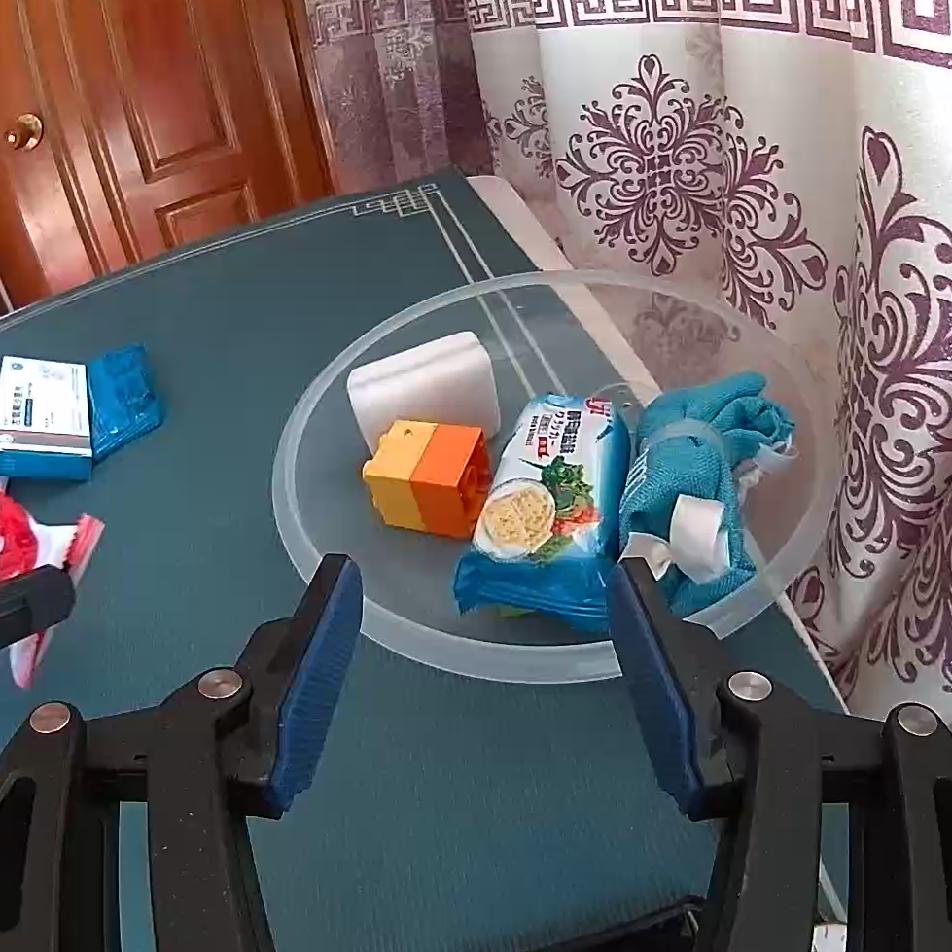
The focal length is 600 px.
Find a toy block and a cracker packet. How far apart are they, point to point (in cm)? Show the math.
Toy block: at (427, 474), depth ≈ 21.9 cm
Cracker packet: at (548, 503), depth ≈ 19.2 cm
Difference across the image ≈ 4.2 cm
Depth difference = 21.9 - 19.2 = 2.7 cm
Straight-line distance = sqrt(difference across the image^2 + depth difference^2) = sqrt(4.2^2 + 2.7^2) = 5.0 cm
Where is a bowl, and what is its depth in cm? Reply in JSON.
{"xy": [399, 580], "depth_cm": 22.3}
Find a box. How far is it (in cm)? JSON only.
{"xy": [43, 420], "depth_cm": 28.1}
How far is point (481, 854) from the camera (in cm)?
14.0
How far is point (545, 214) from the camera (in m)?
0.527
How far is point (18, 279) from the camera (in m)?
0.942
